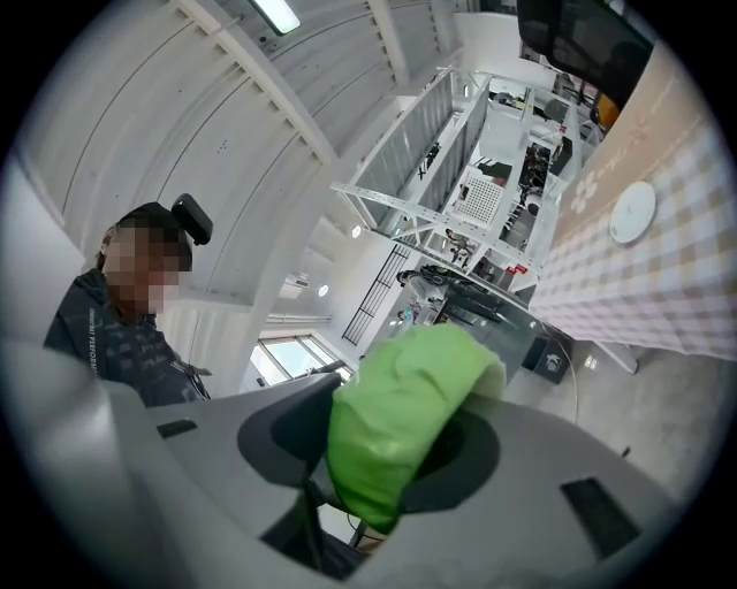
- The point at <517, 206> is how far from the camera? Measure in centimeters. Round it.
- about 314 cm
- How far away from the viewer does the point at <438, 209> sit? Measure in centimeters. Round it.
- about 136 cm
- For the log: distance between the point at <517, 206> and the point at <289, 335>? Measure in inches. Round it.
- about 305 in
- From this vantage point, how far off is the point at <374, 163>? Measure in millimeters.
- about 1032 mm
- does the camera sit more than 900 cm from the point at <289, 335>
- no
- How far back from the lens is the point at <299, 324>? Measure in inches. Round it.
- about 241 in
